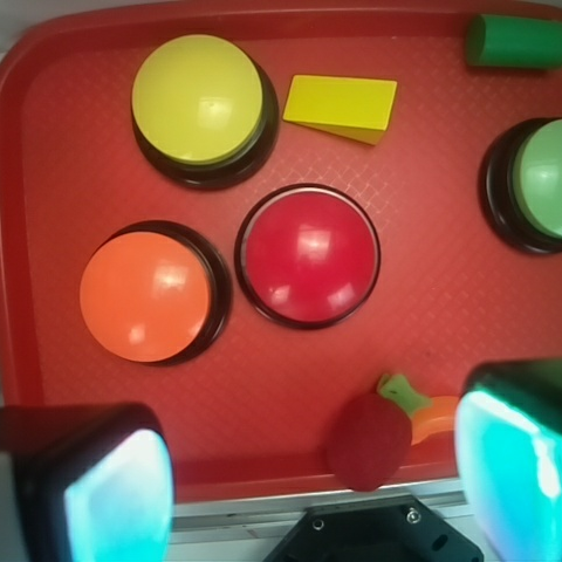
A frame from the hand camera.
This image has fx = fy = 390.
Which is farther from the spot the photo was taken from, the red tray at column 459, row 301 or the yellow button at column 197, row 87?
The red tray.
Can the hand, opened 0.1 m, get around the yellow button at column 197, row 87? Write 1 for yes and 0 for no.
1
